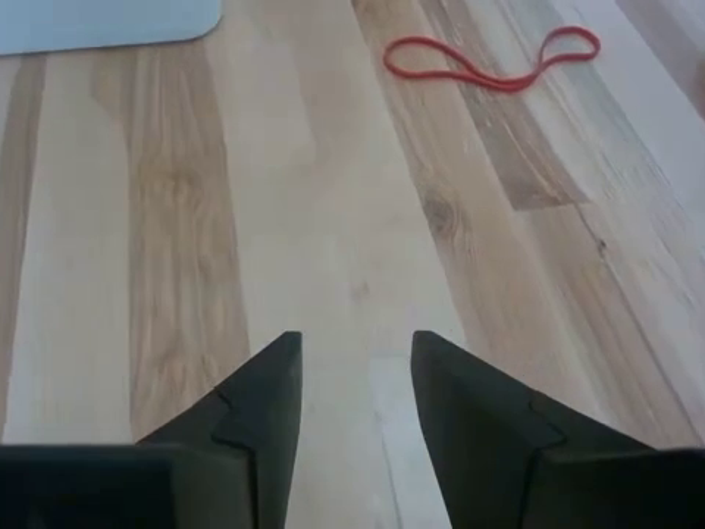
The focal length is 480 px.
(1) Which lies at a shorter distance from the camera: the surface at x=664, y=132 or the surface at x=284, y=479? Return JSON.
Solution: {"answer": "surface at x=284, y=479"}
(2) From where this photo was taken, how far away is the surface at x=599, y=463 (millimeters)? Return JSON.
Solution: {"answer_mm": 49}
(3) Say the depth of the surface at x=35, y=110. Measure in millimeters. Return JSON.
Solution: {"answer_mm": 228}
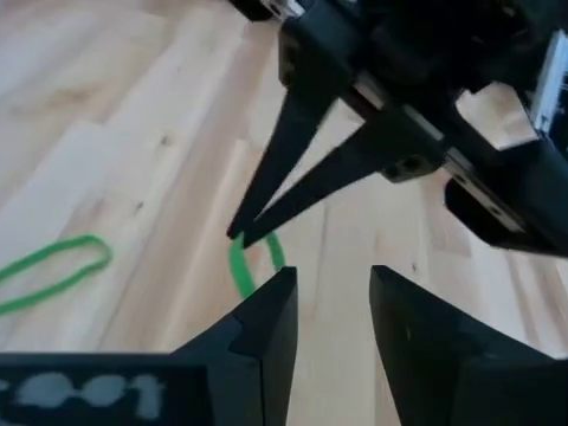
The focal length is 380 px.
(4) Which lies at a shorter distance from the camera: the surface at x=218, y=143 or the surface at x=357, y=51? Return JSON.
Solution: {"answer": "surface at x=357, y=51"}
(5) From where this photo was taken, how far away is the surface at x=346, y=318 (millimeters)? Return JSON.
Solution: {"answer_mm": 260}
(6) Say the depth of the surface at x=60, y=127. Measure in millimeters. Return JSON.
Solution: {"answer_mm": 321}
